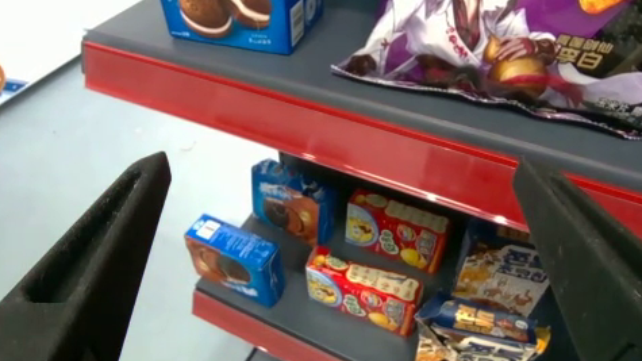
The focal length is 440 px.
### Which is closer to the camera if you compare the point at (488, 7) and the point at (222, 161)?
The point at (488, 7)

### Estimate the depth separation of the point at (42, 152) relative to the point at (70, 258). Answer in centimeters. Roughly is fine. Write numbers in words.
One hundred fifty-two centimetres

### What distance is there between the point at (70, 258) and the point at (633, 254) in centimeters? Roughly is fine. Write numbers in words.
Twelve centimetres

